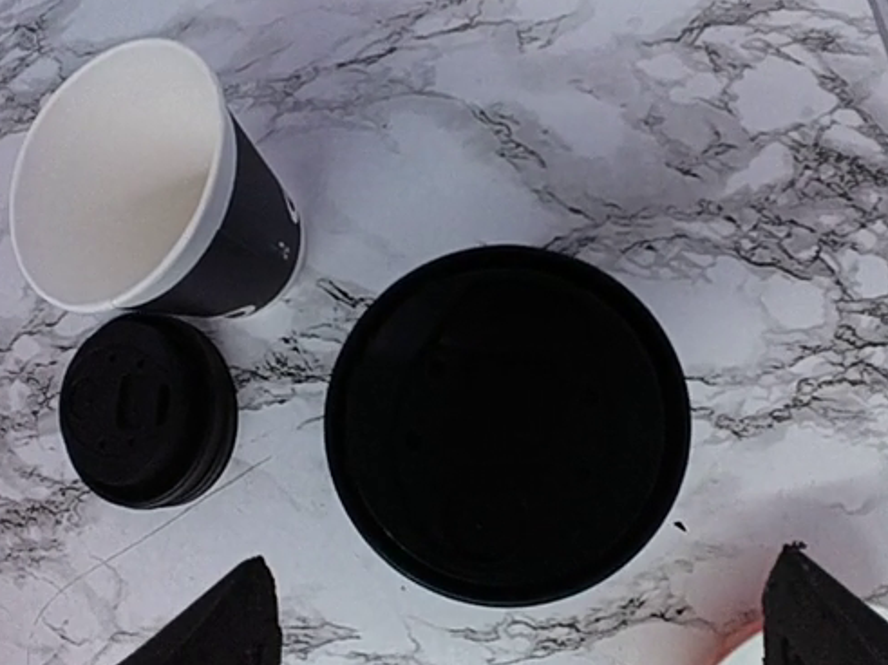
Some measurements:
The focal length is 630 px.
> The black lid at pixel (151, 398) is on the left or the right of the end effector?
left
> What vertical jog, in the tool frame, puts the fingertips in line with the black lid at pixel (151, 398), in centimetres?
down 5.4 cm
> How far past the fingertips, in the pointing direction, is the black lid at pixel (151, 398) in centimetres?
12.1 cm
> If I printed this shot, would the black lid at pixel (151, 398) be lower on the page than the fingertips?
no
